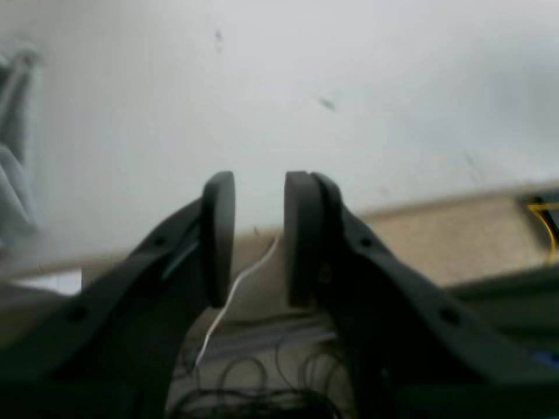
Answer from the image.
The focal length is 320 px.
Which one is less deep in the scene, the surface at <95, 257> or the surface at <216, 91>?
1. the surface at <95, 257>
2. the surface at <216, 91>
1

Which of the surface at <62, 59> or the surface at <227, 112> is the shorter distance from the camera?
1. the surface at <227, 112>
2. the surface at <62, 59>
1

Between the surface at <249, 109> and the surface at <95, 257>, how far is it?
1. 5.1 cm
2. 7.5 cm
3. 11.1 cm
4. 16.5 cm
4

